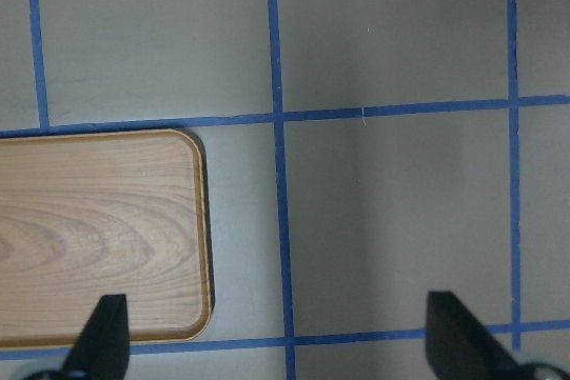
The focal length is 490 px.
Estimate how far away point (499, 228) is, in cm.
51.1
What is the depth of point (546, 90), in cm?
50.1
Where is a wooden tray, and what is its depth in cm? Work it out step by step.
Pixel: (30, 227)
Edges: (52, 137), (64, 344)
Apparent size = sqrt((64 - 52)^2 + (344 - 137)^2) = 207 px
Real size ≈ 22.3 cm
Depth = focal length * real size / apparent size = 490 * 22.3 / 207 = 52.8 cm
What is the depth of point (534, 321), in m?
0.517
